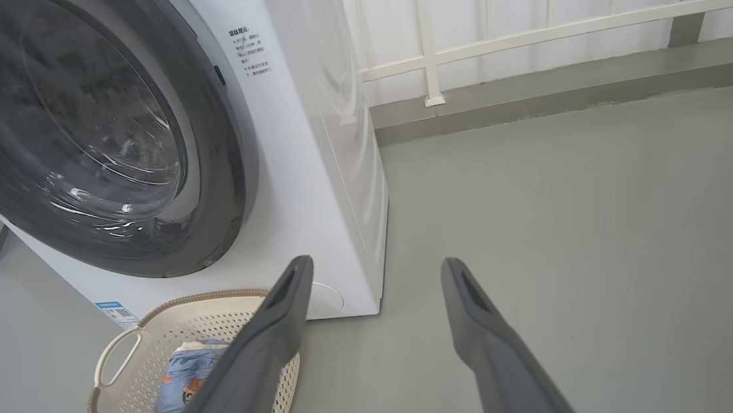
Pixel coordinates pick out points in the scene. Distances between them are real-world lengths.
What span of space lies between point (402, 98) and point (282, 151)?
92.8cm

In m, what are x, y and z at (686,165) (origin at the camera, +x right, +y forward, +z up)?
(0.709, 0.708, 0.092)

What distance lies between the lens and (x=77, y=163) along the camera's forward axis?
0.495m

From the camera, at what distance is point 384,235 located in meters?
0.728

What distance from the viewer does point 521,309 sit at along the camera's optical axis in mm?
541

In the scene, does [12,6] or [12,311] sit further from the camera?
[12,311]

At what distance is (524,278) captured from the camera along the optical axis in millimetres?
588

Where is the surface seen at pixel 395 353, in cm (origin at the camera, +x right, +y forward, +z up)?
(4.7, 53.5, -24.1)

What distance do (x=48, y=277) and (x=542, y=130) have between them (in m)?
1.653

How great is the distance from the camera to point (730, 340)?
0.413 meters

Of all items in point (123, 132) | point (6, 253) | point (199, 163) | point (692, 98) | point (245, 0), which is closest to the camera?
point (245, 0)

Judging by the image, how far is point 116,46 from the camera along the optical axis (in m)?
0.333

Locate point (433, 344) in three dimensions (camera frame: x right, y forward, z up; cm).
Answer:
(10.9, 53.1, -22.4)

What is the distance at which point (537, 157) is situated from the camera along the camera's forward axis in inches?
34.87

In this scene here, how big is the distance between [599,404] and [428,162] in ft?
2.404

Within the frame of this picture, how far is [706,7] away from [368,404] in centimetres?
137.9

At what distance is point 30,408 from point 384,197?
86.8cm

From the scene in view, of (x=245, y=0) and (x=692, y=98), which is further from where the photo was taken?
(x=692, y=98)

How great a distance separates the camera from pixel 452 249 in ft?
2.257

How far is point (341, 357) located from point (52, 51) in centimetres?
58.3

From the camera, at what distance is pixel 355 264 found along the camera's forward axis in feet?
1.668

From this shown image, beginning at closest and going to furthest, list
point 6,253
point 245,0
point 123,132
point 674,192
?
point 245,0, point 123,132, point 674,192, point 6,253

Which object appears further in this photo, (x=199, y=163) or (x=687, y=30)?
(x=687, y=30)
